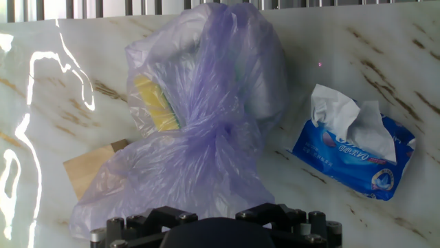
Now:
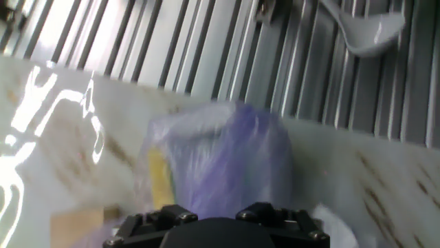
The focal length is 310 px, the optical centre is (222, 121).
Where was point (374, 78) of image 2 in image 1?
out of view
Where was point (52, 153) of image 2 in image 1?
[47, 110]
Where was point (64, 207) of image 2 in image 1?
[76, 154]
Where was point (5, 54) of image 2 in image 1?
out of view
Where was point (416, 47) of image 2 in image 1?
out of view
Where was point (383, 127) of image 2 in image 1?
out of view
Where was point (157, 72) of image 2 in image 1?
out of view
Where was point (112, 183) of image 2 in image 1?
[112, 121]
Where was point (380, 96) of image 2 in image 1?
out of view
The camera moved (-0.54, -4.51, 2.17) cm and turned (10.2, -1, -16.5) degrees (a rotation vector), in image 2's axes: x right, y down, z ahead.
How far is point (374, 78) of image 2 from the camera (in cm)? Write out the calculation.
Match in image 1: out of view, so can't triangulate
Depth by eye ≈ 43.7 cm
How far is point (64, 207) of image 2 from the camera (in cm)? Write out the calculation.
Match in image 1: (76, 154)
Lens distortion: small
Without the rotation = (76, 154) rotated by (-10.2, 1, 16.5) degrees = (68, 167)
Disparity in y = 167 - 207 = -40 px
Pixels from centre = 167 - 121 = 46 px
Depth = (focal length × move down - pixels from centre × move ahead) / disparity = (310 × (-4.51) - 46 × 2.17) / (-40) = (-1398.1 - 99.82) / (-40) = -1497.92 / (-40) = 37.4 cm
